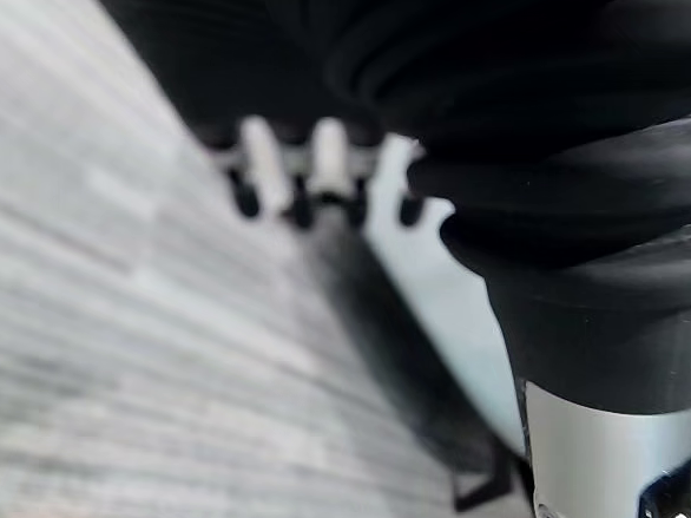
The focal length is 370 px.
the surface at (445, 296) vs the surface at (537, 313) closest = the surface at (537, 313)
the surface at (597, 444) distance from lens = 8.9 cm
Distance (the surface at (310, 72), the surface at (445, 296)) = 45.6 cm
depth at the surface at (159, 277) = 39.5 cm
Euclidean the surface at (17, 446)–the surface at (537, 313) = 32.3 cm
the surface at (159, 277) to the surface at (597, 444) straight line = 40.3 cm
